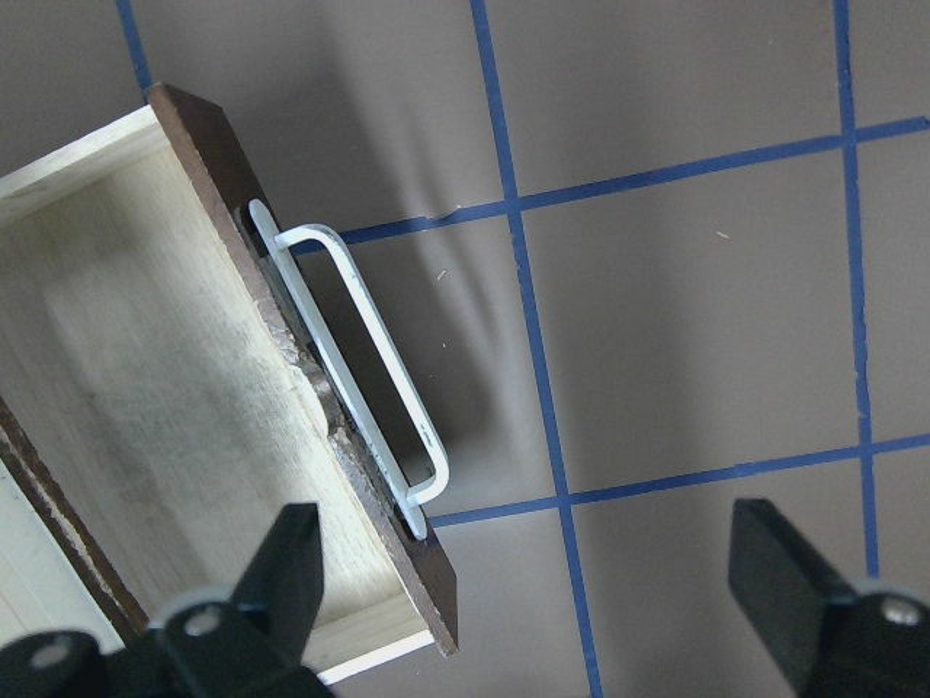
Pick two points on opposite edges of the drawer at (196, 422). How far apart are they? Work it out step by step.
Real size ≈ 14.9 cm
Edges: (32, 505), (316, 362)
Apparent size = √((316 - 32)² + (505 - 362)²) = 318 px
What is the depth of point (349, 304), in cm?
50.9
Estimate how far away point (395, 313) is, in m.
0.510
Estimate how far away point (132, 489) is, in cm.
40.6
